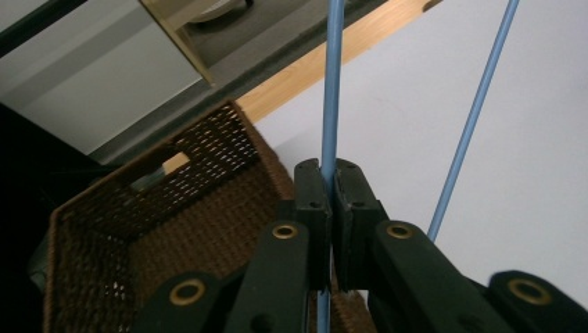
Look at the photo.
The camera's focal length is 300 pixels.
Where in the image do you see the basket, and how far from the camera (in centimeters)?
104,236, 40.4 cm

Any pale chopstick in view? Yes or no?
No.

